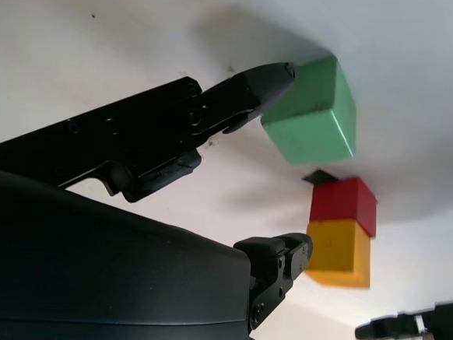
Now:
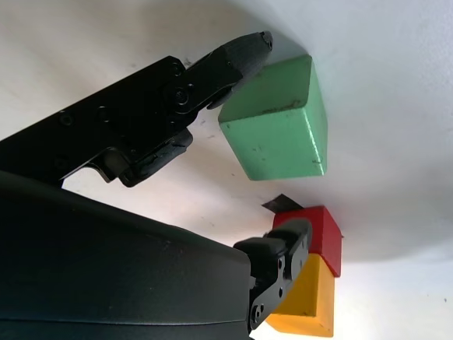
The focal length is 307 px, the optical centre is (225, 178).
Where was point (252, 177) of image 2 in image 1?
[290, 160]
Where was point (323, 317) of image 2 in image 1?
[360, 272]
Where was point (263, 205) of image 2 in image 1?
[303, 178]
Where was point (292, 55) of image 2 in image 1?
[320, 56]
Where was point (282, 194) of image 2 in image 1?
[319, 170]
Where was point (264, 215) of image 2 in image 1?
[303, 187]
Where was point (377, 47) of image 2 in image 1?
[395, 45]
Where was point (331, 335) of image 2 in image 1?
[368, 287]
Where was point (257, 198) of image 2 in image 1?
[297, 173]
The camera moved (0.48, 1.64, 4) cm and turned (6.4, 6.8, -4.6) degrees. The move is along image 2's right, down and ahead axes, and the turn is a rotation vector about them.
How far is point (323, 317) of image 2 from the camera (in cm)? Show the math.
Same point in image 1: (360, 272)
Lens distortion: small
With the camera's turn undone = (360, 272) rotated by (-6.4, -6.8, 4.6) degrees = (314, 315)
Disparity in x = 314 − 323 = -9 px, too small to triangulate
Depth ≈ 21.2 cm
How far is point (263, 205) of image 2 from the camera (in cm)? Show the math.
Same point in image 1: (303, 178)
Lens distortion: small
With the camera's turn undone = (303, 178) rotated by (-6.4, -6.8, 4.6) degrees = (264, 217)
Disparity in y = 217 − 205 = 12 px
Pixels from centre = 217 − 178 = 39 px
Depth = (focal length × move down − pixels from centre × move ahead) / disparity = (307 × 1.64 − 39 × 4) / 12 = (503.48 − 156) / 12 = 347.48 / 12 = 29.0 cm
